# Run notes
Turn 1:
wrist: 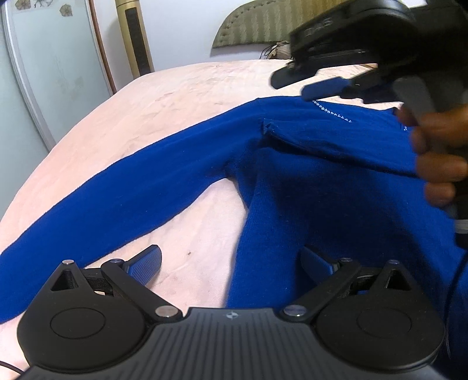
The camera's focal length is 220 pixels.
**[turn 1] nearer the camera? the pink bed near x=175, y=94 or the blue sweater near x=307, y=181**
the blue sweater

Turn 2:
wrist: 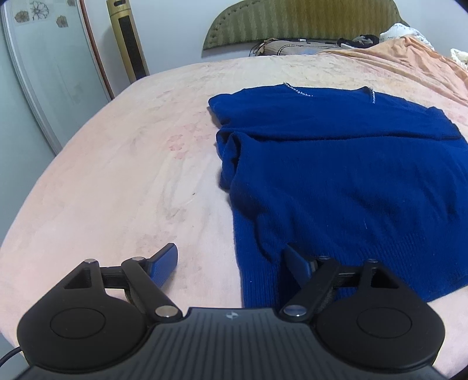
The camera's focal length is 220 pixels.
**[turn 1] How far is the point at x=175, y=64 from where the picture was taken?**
1214 mm

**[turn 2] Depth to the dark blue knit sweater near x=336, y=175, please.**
192 mm

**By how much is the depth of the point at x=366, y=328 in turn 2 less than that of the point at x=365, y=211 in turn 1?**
107 mm

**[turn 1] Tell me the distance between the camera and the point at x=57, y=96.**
687 mm

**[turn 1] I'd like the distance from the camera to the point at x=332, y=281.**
75 mm

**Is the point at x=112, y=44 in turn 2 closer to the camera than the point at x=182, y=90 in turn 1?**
no

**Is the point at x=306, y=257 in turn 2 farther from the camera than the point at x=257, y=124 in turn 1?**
no

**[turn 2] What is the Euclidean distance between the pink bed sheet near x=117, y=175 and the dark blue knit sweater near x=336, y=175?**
258 mm

